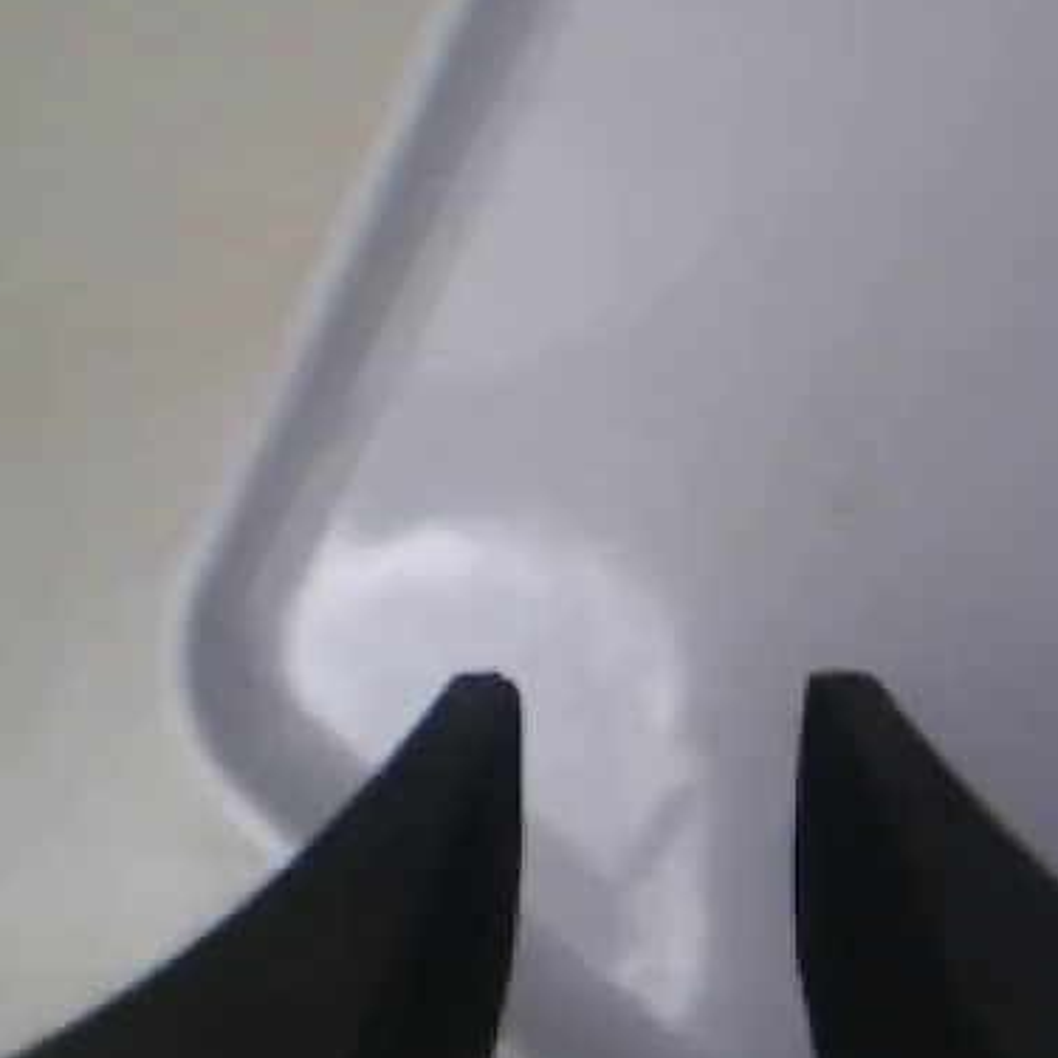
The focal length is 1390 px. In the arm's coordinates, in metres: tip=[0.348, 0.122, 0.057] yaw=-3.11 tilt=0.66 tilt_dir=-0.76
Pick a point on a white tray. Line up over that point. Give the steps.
White tray: pixel (878, 167)
Going straight down, the gripper lands at: (926, 691)
Offset right in the picture ≈ -0.008 m
Offset up in the picture ≈ 0.074 m
Picture right, in the arm's axes = (cos(yaw), sin(yaw)) = (cos(-3.11), sin(-3.11)) = (-1.000, -0.032)
Picture up, in the arm's axes = (-sin(yaw), cos(yaw)) = (0.032, -1.000)
Move = offset right × picture right + offset up × picture up = -0.008 × (-1.000, -0.032) + 0.074 × (0.032, -1.000) = (0.010, -0.074) m
Target = tip + move = (0.348, 0.122) + (0.010, -0.074) = (0.358, 0.048) m
Distance to move = √(0.010² + (-0.074)²) = 0.075 m
Lined up before moving (within 0.02 m)? 0.075 ≥ 0.02, so no
